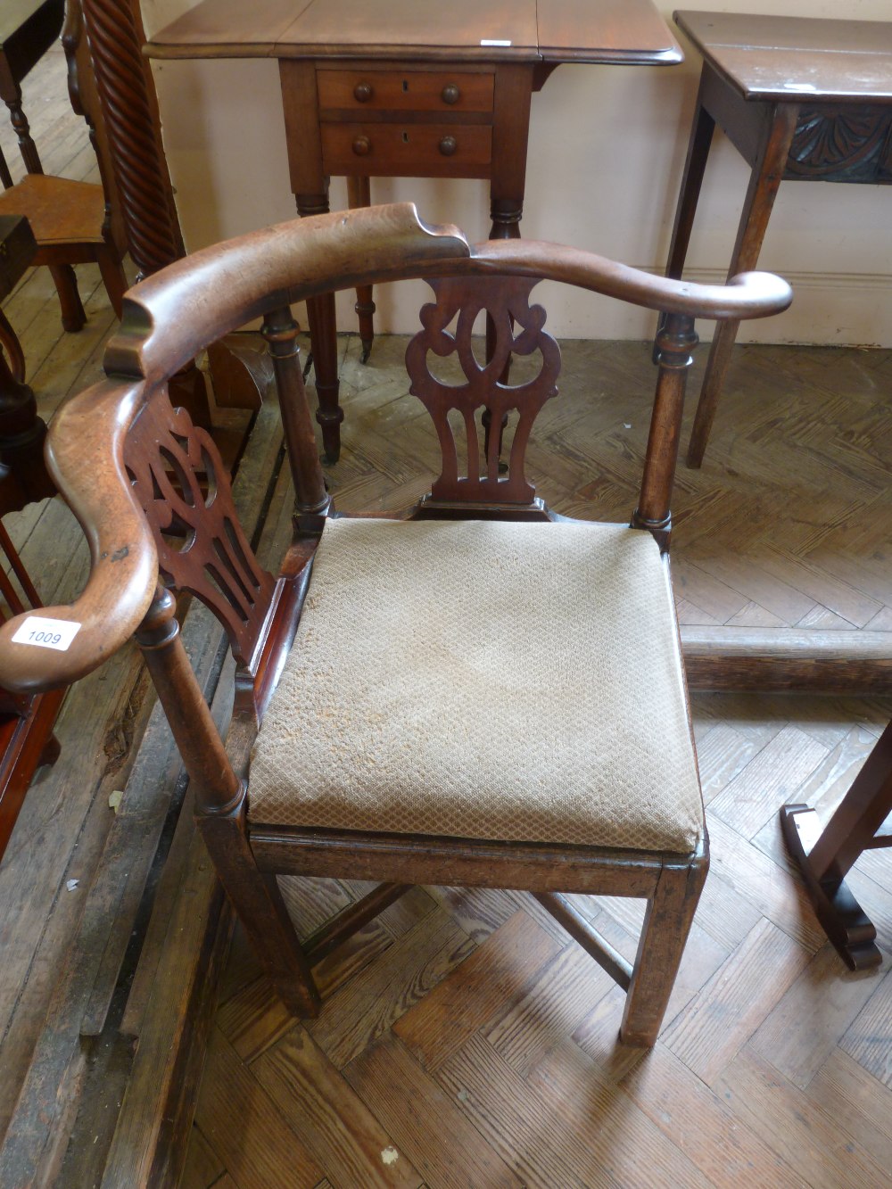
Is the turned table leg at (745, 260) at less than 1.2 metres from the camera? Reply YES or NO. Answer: NO.
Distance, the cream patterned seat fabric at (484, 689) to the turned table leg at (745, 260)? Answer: 1.21 metres.
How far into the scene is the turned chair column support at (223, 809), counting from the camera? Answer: 1.28 metres.
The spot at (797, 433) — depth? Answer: 2.67 metres.
